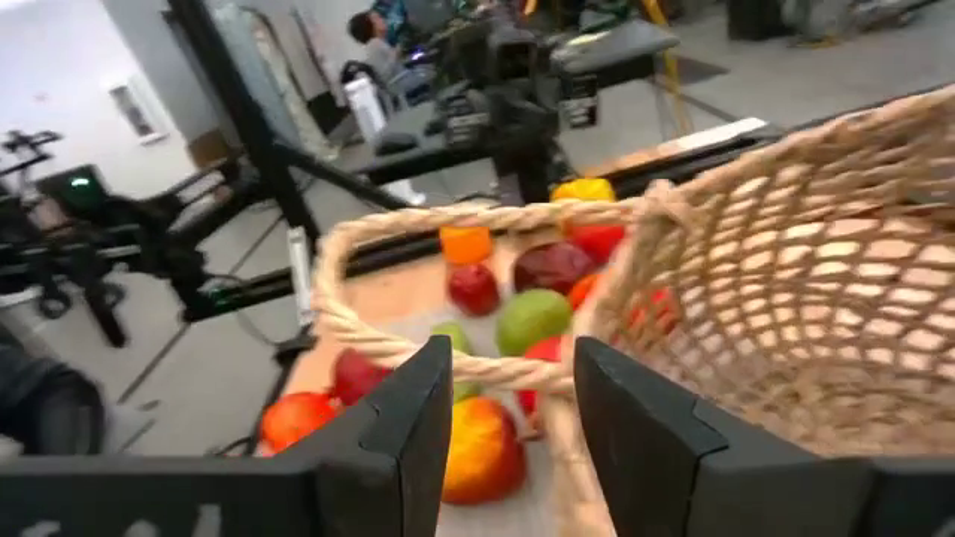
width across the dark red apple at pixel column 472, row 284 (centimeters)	6
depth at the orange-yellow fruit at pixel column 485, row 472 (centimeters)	34
